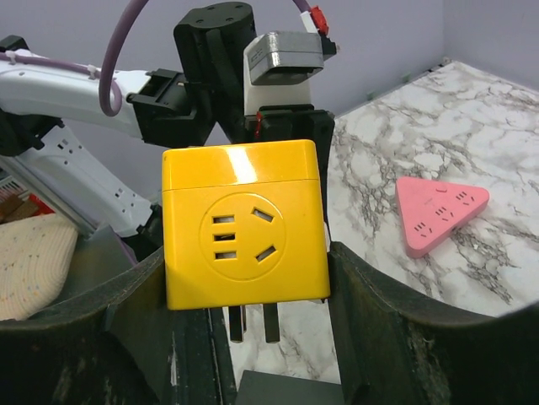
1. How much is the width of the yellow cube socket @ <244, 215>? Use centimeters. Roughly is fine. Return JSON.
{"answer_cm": 6}
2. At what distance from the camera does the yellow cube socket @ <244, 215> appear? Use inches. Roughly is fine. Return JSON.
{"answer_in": 5}
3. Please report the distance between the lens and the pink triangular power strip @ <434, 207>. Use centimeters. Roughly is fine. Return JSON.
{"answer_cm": 50}
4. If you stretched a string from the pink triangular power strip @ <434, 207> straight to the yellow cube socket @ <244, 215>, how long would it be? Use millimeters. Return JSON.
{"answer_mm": 467}
